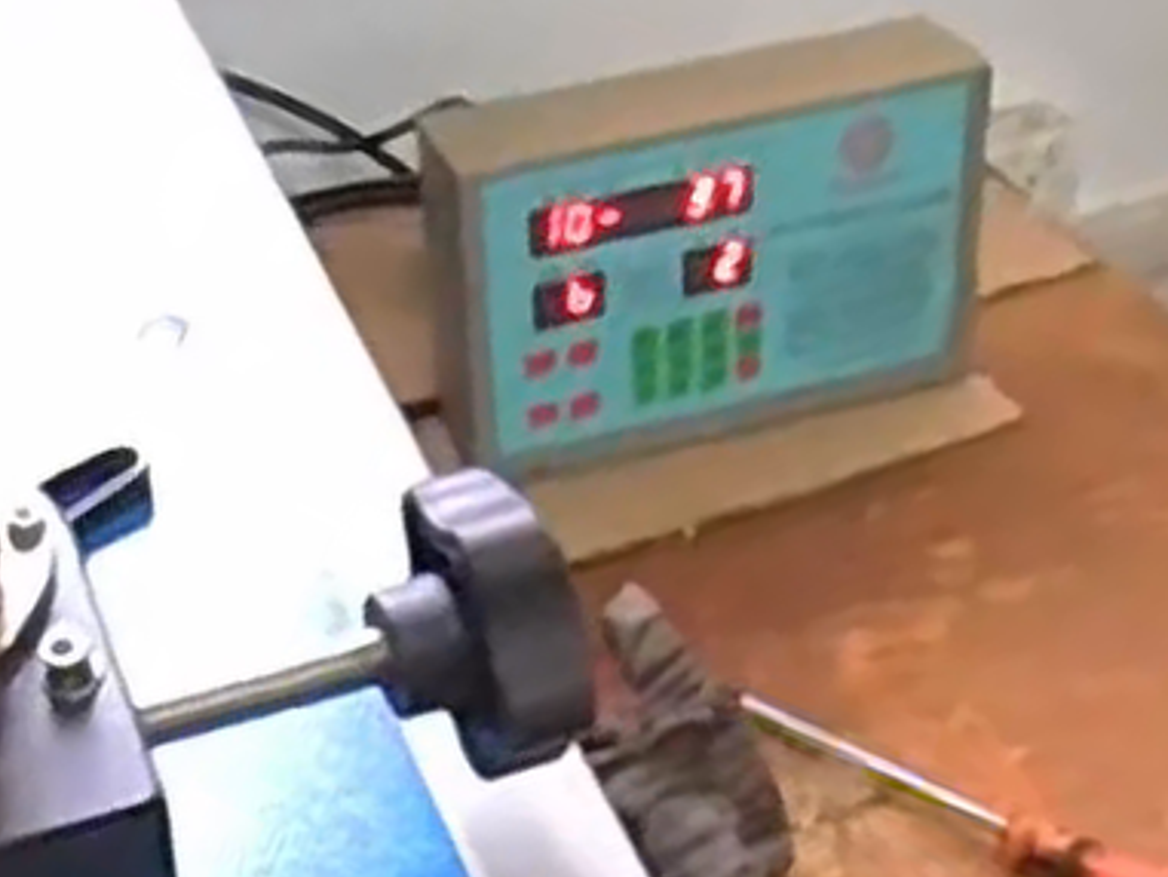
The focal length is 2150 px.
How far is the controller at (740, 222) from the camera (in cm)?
89.0
